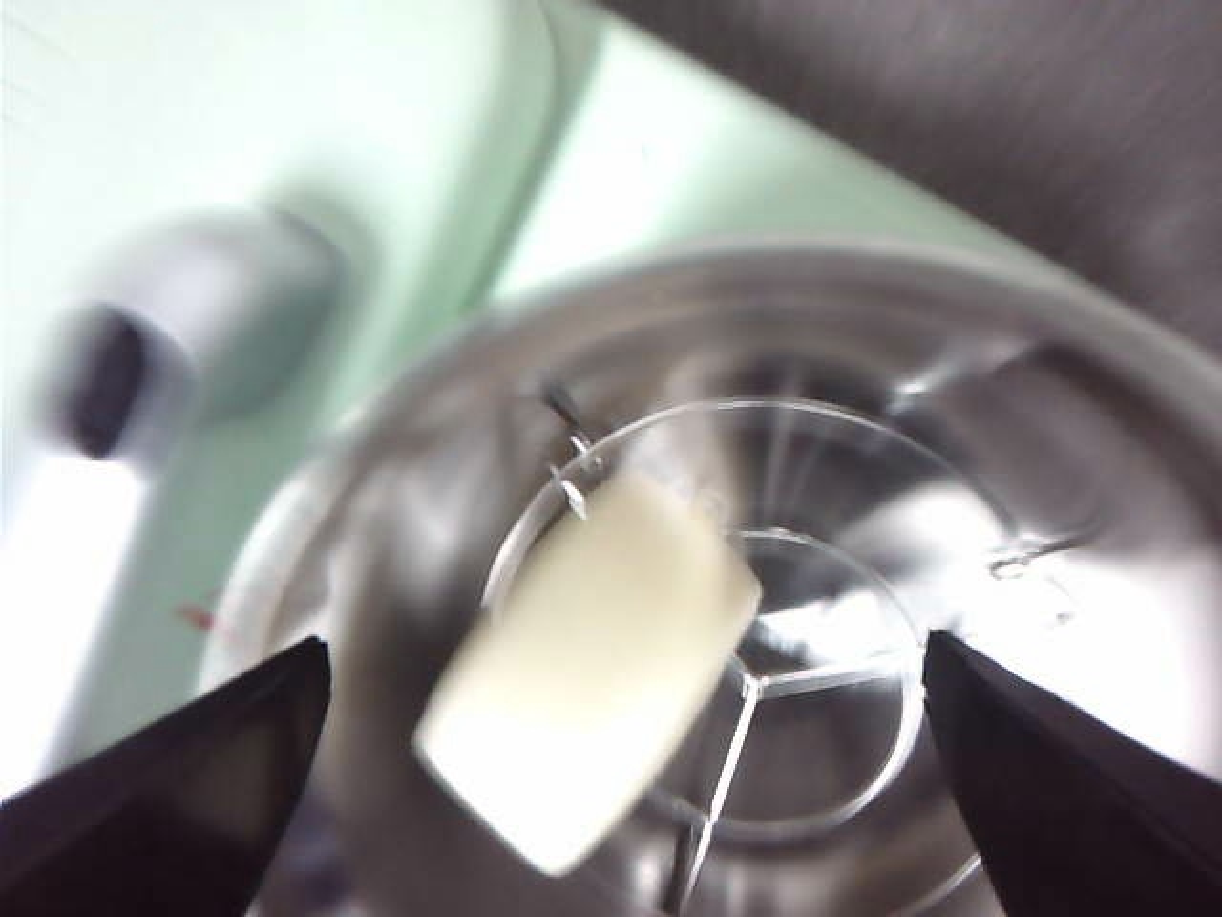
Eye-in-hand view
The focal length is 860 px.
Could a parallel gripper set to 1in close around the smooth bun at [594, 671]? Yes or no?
No
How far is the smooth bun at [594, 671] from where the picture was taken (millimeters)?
About 133mm
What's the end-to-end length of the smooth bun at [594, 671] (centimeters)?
About 6.2cm
